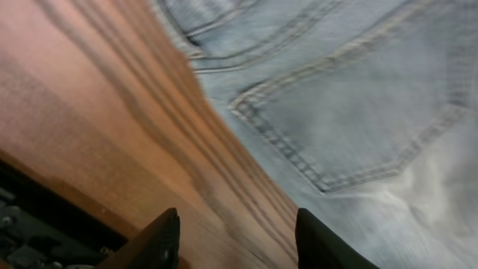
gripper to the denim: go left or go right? right
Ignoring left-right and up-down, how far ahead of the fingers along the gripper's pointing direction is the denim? roughly 3.6 inches
